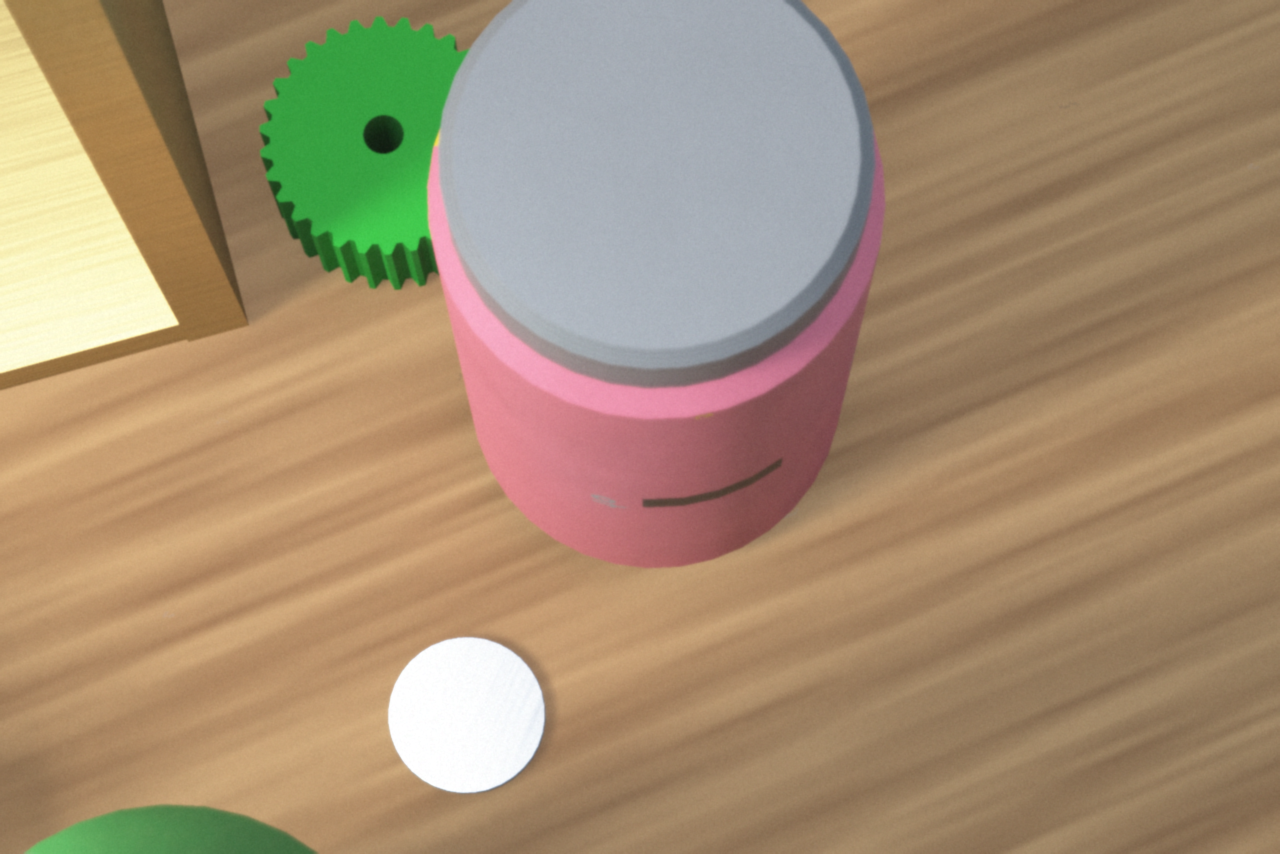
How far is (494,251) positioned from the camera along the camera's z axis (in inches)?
17.18

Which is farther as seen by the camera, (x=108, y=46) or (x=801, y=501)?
(x=801, y=501)

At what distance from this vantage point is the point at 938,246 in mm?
577

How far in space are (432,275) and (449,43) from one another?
4.0 centimetres

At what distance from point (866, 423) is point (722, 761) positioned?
61mm

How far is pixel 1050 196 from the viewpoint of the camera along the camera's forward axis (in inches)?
22.78

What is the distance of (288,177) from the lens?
557 mm

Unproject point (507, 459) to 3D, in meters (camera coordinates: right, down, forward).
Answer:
(-0.020, 0.005, 0.526)

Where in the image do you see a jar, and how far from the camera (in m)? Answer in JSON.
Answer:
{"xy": [656, 263], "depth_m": 0.436}

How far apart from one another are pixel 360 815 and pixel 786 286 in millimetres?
159

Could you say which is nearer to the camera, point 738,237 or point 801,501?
point 738,237

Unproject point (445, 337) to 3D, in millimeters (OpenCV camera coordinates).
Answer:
(-32, -15, 574)

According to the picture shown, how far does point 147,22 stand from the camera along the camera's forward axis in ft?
1.70

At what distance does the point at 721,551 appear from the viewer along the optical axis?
55.5 cm

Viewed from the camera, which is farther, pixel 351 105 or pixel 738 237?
pixel 351 105

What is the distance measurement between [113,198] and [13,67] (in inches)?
3.57

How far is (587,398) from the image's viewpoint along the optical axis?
452mm

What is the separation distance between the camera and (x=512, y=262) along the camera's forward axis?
0.44 m

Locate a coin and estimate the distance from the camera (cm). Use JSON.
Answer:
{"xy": [467, 715], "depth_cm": 55.8}
